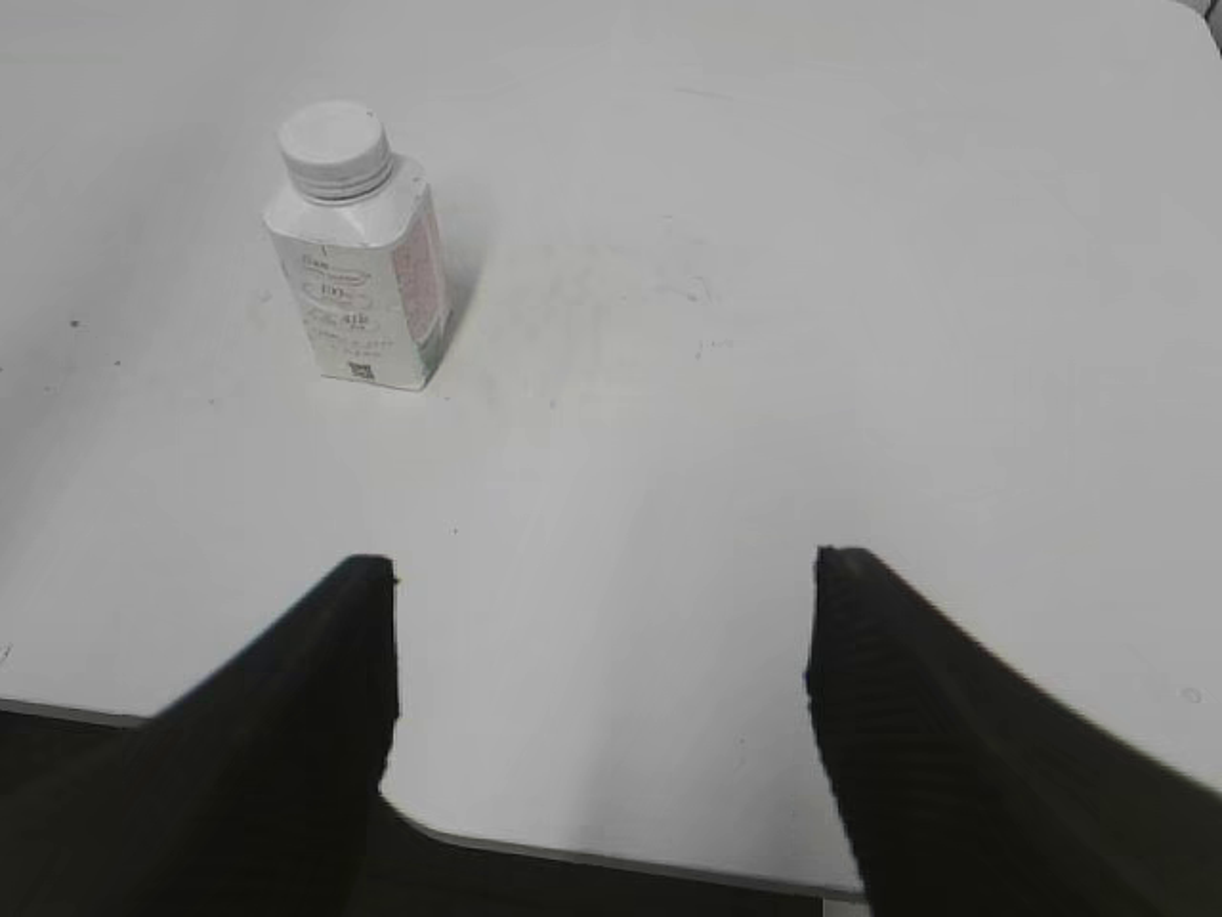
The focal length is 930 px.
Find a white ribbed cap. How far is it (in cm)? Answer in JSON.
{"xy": [333, 144], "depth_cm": 35.1}
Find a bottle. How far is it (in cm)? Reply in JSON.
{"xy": [350, 220], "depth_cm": 36.2}
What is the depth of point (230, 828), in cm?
7.1
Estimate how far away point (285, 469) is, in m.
0.41
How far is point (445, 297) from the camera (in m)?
0.44
